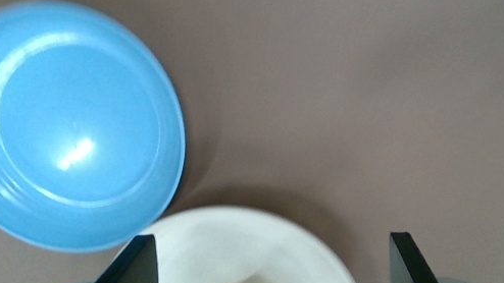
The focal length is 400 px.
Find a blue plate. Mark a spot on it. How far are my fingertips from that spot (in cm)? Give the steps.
Where the fingertips would meet: pixel (273, 239), depth ≈ 16.4 cm
Blue plate: pixel (78, 137), depth ≈ 30.6 cm
Forward = object depth - fingertip depth = 30.6 - 16.4 = 14.2 cm
Right of the fingertips ≈ -16.2 cm
Down from the fingertips ≈ -2.7 cm
Total distance = sqrt(forward^2 + right^2 + down^2) = sqrt(14.2^2 + (-16.2)^2 + (-2.7)^2) = 21.7 cm
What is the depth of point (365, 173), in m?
0.322
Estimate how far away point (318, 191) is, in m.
0.327
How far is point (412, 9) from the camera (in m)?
0.295
